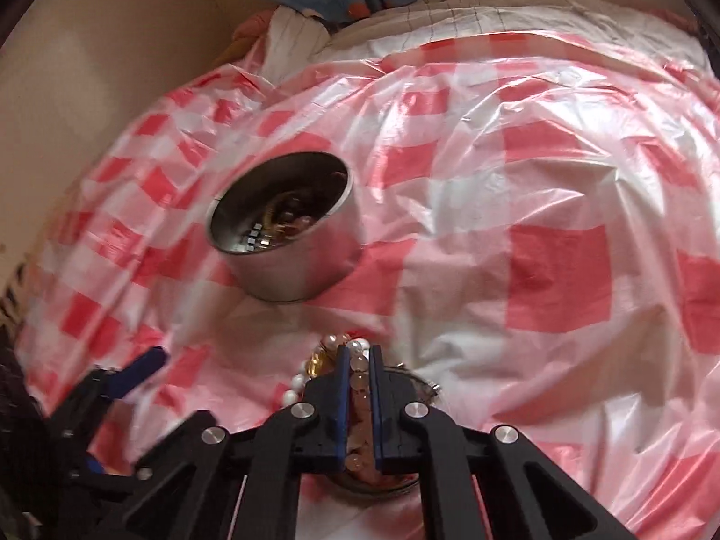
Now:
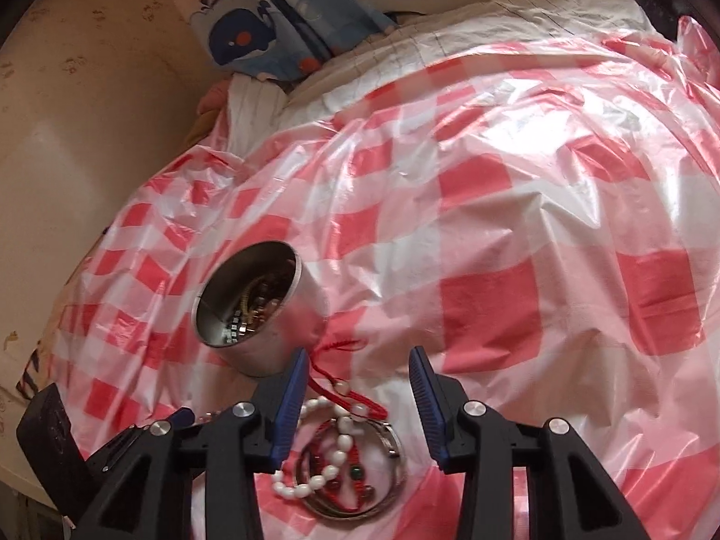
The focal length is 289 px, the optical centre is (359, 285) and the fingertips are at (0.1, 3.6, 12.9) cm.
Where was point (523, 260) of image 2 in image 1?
[595, 226]
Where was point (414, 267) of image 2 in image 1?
[478, 208]
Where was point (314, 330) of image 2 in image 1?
[349, 257]
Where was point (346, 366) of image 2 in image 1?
[389, 300]
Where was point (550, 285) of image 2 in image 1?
[623, 255]
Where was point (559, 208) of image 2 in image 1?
[632, 187]
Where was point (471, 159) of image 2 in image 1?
[538, 122]
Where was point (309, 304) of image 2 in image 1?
[348, 227]
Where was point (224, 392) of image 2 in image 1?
[224, 317]
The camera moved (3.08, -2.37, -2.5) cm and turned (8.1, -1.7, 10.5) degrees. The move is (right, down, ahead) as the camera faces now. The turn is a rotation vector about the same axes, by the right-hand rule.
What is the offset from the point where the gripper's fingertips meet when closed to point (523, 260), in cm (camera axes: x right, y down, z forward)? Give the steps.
Same point in image 1: (595, 226)
Lens distortion: too large to triangulate
Depth ~ 13.2 cm
Right of the camera ~ 8.5 cm
Down from the camera ~ -1.3 cm
From the fingertips = (right, down, depth) - fingertips = (8.5, -1.3, 13.2) - (0.1, 3.6, 12.9) = (8.4, -4.9, 0.3) cm
Between the fingers? no
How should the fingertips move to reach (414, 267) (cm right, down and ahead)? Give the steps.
Same point in image 1: (478, 208)
Lens distortion: too large to triangulate
Depth ~ 18.3 cm
Right of the camera = (x - centre x) * depth / focal length = (414 - 359) * 18.3 / 289 = 3.5 cm
Down from the camera = (y - centre y) * depth / focal length = (267 - 285) * 18.3 / 289 = -1.1 cm
From the fingertips = (right, down, depth) - fingertips = (3.5, -1.1, 18.3) - (0.1, 3.6, 12.9) = (3.4, -4.7, 5.4) cm
Between the fingers? no
